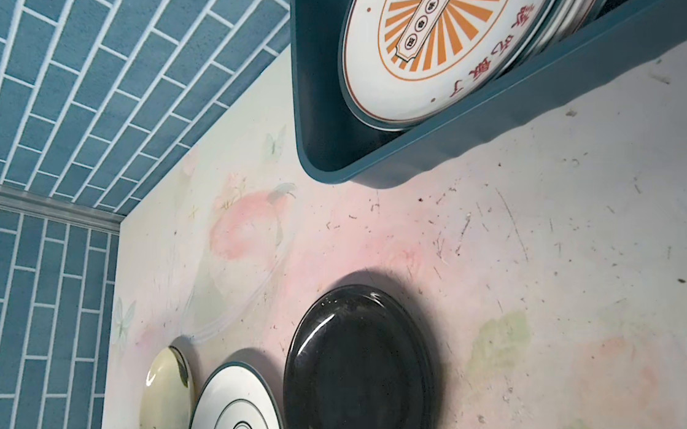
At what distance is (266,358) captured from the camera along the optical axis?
412 mm

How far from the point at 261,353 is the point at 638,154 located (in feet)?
1.128

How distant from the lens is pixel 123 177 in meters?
0.763

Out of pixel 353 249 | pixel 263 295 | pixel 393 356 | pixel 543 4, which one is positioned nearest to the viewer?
pixel 543 4

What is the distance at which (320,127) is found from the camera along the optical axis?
1.132 feet

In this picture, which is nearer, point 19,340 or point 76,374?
point 19,340

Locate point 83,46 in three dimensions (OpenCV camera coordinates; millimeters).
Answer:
(-330, -197, 514)

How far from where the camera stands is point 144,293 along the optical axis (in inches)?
26.41

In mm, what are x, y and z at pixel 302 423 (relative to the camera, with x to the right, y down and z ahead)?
(-36, 167, 336)

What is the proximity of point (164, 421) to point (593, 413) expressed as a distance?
50.6 cm

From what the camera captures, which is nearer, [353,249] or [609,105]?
[609,105]

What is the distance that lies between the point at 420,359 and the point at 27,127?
0.682 metres

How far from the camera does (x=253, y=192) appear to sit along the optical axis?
49.7cm

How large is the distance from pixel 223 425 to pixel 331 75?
1.167ft

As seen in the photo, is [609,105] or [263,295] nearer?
[609,105]

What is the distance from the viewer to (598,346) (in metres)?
0.227

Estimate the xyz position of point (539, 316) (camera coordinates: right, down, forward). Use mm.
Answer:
(112, 57, 249)

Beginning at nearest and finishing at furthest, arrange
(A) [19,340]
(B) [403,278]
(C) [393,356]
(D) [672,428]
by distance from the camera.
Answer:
(D) [672,428]
(C) [393,356]
(B) [403,278]
(A) [19,340]

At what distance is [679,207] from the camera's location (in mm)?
221

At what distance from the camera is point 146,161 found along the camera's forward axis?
2.389ft

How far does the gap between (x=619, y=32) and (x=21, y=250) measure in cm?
92.1

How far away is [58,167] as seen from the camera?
71.3 centimetres

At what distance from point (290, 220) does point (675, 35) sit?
1.036ft
